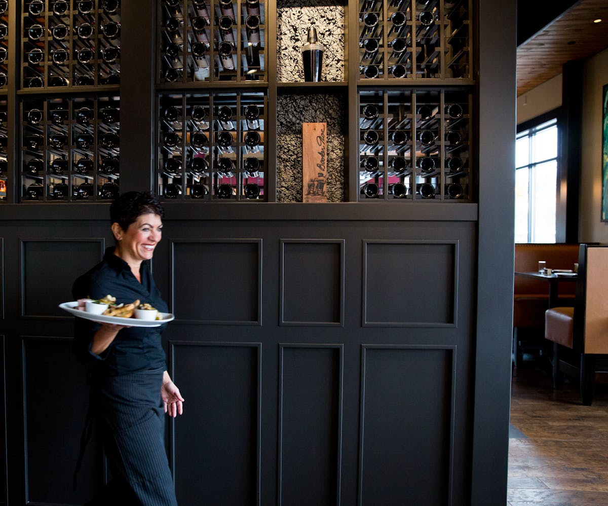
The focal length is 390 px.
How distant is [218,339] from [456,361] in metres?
1.13

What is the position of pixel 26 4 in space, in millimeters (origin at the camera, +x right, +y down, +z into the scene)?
(-1445, -1289, 2045)

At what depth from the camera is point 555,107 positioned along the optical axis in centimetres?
648

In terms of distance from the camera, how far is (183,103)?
1931 mm

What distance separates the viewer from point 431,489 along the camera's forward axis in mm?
1877

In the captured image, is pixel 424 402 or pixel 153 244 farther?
pixel 424 402

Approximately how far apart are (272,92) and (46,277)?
57.6 inches

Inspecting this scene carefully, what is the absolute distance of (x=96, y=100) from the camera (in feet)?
6.48

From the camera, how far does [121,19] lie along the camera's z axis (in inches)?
74.6

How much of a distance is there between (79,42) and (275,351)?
1871mm

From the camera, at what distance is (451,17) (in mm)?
2027

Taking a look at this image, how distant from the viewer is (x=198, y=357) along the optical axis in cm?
191

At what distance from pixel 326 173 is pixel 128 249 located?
985 millimetres

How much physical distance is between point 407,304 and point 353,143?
809 millimetres

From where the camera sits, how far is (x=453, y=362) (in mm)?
1851

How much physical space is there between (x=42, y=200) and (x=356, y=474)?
2083mm

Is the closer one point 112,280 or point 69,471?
point 112,280

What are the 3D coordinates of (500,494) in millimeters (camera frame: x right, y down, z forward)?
(917, 1127, 1837)

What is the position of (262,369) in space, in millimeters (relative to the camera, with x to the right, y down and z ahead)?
(-200, 555, 1879)

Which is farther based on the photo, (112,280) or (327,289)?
(327,289)

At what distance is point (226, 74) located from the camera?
2008 millimetres
